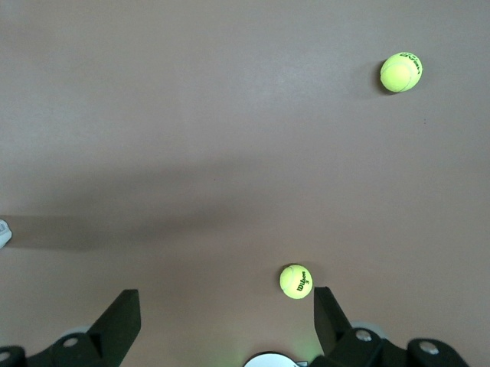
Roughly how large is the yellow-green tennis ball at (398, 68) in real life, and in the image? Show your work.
True size ~ 6.6 cm
Opposite edges: (388, 58), (414, 85)
Size in the image = sqrt((414 - 388)**2 + (85 - 58)**2) = 37 px
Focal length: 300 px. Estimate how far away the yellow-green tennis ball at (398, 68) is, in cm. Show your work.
Distance = focal length * true size / size in the image = 300 * 6.6 / 37 = 53.5 cm
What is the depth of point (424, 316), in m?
0.68
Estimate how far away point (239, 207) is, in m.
0.63
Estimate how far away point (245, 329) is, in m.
0.70
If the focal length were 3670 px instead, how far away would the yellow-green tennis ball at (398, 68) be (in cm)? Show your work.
Distance = focal length * true size / size in the image = 3670 * 6.6 / 37 = 654.6 cm
